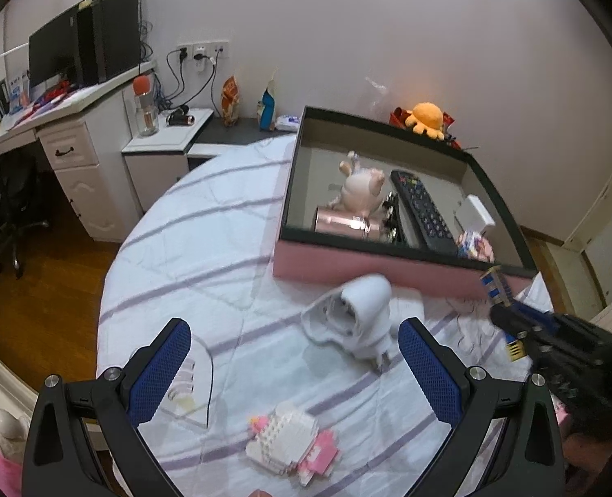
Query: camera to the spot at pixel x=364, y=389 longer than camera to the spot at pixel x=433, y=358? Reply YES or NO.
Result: YES
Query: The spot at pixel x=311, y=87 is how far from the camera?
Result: 95.1 cm
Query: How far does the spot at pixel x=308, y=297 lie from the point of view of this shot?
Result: 19.8 cm
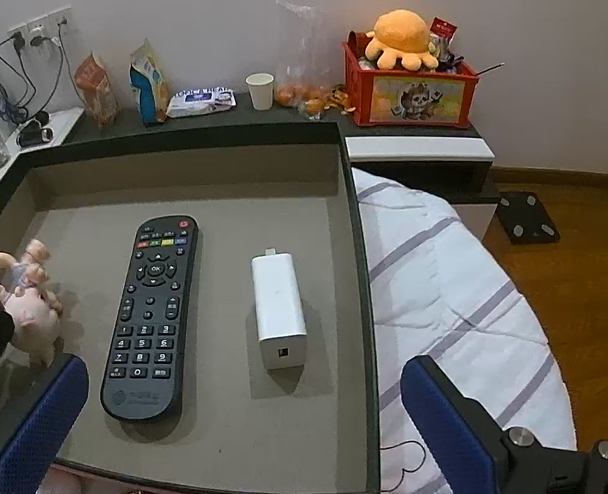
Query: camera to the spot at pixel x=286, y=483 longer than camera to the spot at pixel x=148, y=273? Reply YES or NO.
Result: NO
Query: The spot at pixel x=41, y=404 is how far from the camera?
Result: 7.0 cm
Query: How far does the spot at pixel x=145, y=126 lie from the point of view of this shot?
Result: 94.4 cm
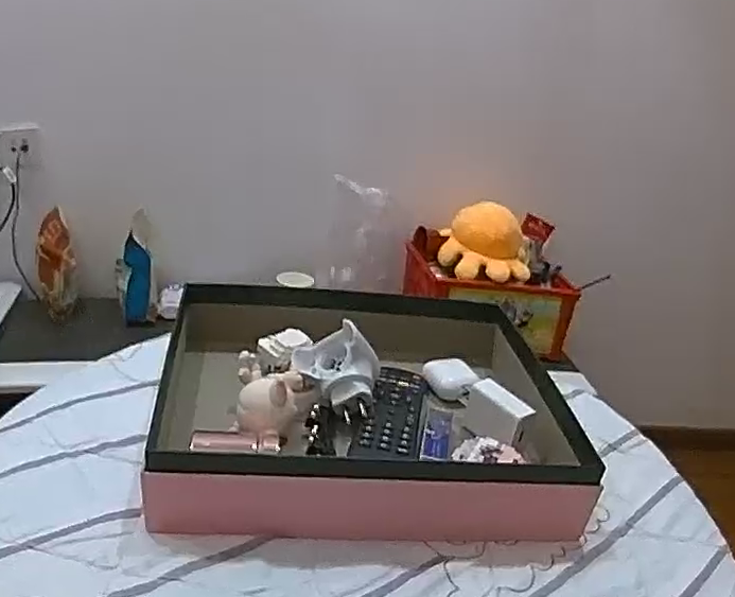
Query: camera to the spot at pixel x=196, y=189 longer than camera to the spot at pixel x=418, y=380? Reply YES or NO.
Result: YES
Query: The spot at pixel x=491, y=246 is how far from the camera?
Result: 128.4 cm
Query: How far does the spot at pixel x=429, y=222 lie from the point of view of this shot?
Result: 143.8 cm
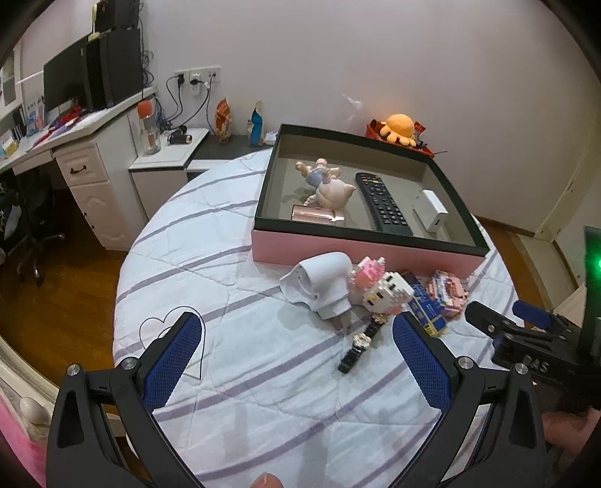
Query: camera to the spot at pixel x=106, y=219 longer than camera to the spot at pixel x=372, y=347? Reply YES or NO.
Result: YES
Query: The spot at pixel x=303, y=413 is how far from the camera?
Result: 14.5 cm
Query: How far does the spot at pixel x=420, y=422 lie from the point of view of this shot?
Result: 13.8 cm
